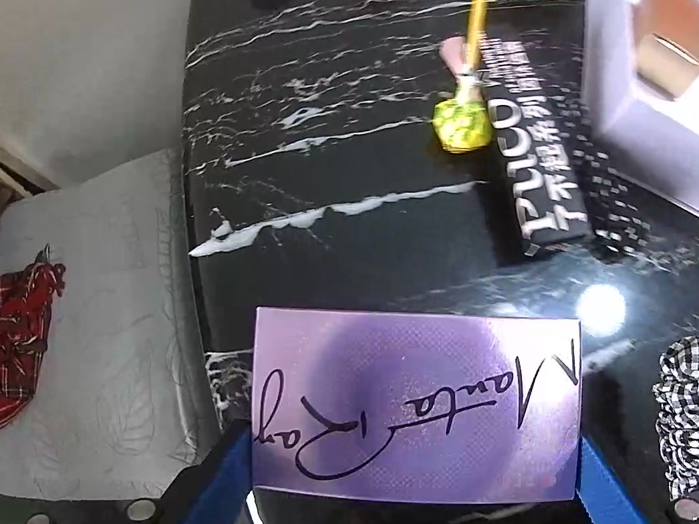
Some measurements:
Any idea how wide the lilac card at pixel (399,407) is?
49 mm
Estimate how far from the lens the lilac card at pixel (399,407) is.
102 mm
